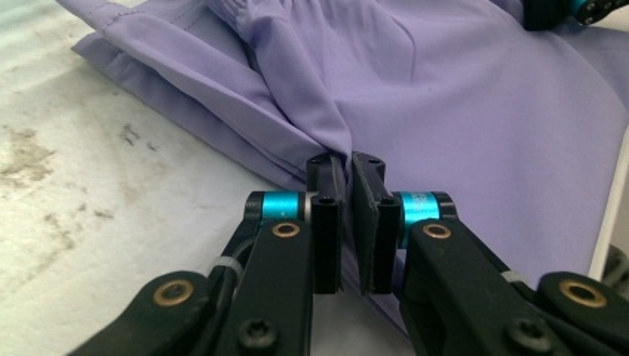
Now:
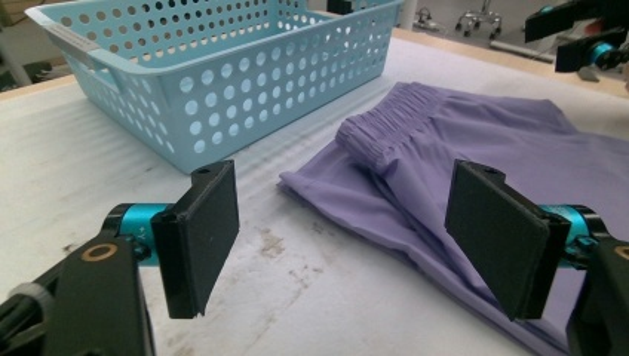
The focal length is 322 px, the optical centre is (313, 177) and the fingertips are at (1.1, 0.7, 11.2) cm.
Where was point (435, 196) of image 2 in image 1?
[335, 90]
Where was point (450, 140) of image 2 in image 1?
[385, 1]
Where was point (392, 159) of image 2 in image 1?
[260, 16]
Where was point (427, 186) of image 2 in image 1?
[325, 71]
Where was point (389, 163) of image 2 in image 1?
[255, 24]
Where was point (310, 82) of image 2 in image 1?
out of view
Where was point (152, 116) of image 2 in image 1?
out of view
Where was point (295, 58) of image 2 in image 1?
out of view
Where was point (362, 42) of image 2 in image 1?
out of view
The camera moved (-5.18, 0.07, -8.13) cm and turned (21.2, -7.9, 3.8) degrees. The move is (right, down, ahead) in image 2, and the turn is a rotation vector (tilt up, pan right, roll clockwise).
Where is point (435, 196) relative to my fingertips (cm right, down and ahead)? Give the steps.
In image 1: (335, 90)
Lens distortion: small
Without the rotation = (335, 90) rotated by (-21.2, 7.9, -3.8) degrees = (378, 208)
Parallax in x = 378 - 435 = -57 px
Pixels from centre = 378 - 313 = 65 px
Depth = (focal length * move right - pixels from centre * move ahead) / parallax = (322 * (-5.18) - 65 * (-8.13)) / (-57) = (-1667.96 - (-528.45)) / (-57) = -1139.51 / (-57) = 20.0 cm
Right of the camera = (x - centre x) * depth / focal length = (435 - 313) * 20.0 / 322 = 7.6 cm
Down from the camera = (y - centre y) * depth / focal length = (196 - 177) * 20.0 / 322 = 1.2 cm
Offset = (right, down, depth) - fingertips = (7.6, 1.2, 20.0) - (1.1, 0.7, 11.2) = (6.5, 0.5, 8.8) cm
Would the fingertips close on that exact spot? no
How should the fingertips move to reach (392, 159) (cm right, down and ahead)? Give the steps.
In image 1: (260, 16)
Lens distortion: small
Without the rotation = (260, 16) rotated by (-21.2, 7.9, -3.8) degrees = (303, 150)
Parallax in x = 303 - 392 = -89 px
Pixels from centre = 303 - 313 = -10 px
Depth = (focal length * move right - pixels from centre * move ahead) / parallax = (322 * (-5.18) - (-10) * (-8.13)) / (-89) = (-1667.96 - 81.3) / (-89) = -1749.26 / (-89) = 19.7 cm
Right of the camera = (x - centre x) * depth / focal length = (392 - 313) * 19.7 / 322 = 4.8 cm
Down from the camera = (y - centre y) * depth / focal length = (159 - 177) * 19.7 / 322 = -1.1 cm
Offset = (right, down, depth) - fingertips = (4.8, -1.1, 19.7) - (1.1, 0.7, 11.2) = (3.7, -1.8, 8.5) cm
Would the fingertips close on that exact spot? no
